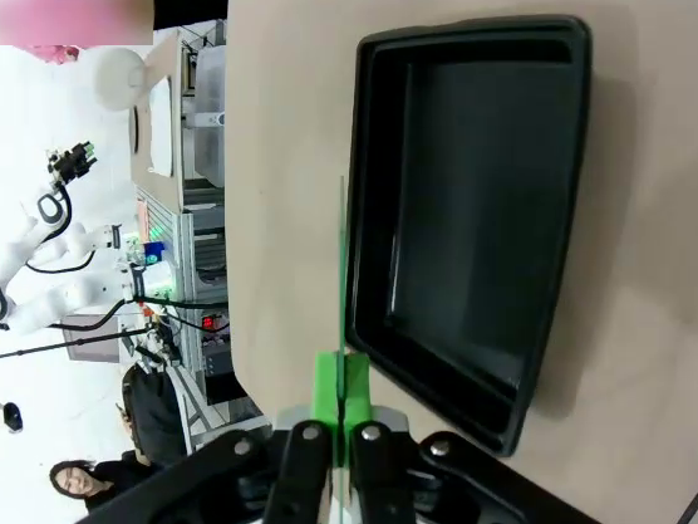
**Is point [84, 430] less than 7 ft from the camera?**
No

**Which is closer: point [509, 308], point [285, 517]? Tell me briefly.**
The nearer to the camera, of point [509, 308] and point [285, 517], is point [285, 517].

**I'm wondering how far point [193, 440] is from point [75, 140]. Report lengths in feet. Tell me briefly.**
distance from point [75, 140] to point [193, 440] is roughly 6.4 ft

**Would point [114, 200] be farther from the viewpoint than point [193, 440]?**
Yes

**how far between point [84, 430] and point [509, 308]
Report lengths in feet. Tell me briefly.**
distance from point [84, 430] to point [509, 308] is roughly 10.7 ft

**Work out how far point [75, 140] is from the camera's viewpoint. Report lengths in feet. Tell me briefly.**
Point [75, 140] sits 7.7 ft from the camera.

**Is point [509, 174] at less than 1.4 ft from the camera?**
Yes

